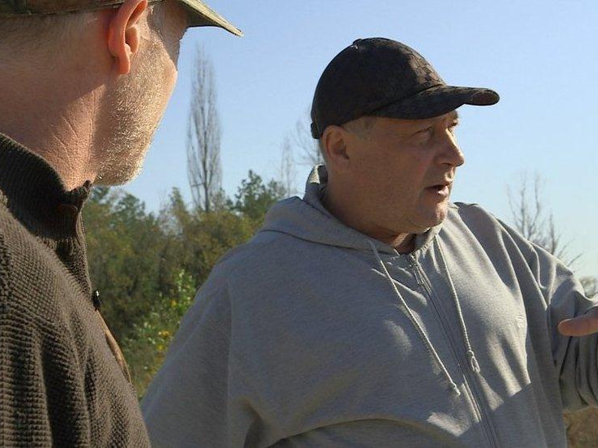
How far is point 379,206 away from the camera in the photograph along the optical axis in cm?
316

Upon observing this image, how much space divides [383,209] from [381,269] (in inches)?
7.9

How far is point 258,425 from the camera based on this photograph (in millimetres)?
2990

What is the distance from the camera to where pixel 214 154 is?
29.7 m

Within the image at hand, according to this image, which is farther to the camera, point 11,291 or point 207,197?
point 207,197

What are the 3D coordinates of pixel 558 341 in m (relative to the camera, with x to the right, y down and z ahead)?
(0.86, 0.39, 3.24)

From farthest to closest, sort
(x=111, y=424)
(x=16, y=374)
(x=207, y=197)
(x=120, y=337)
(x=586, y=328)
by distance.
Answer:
(x=207, y=197) > (x=120, y=337) > (x=586, y=328) > (x=111, y=424) > (x=16, y=374)

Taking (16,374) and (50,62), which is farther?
(50,62)

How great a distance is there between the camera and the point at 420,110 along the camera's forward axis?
3.10 metres

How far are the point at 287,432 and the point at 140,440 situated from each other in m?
1.41

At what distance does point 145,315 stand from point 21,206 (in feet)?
53.1

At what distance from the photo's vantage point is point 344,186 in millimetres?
3259

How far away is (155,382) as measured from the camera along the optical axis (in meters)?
3.13

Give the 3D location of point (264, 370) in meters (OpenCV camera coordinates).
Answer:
(-0.10, 0.44, 2.92)

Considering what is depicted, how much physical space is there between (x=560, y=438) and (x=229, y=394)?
41.6 inches

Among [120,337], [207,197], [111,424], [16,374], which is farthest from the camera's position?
[207,197]

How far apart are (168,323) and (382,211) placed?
895 centimetres

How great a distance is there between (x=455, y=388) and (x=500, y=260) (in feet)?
2.01

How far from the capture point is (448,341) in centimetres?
299

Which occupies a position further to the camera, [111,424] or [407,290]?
[407,290]

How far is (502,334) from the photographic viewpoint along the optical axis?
9.99ft

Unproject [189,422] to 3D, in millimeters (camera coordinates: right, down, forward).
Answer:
(-333, 602, 2994)

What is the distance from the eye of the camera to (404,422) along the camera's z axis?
111 inches
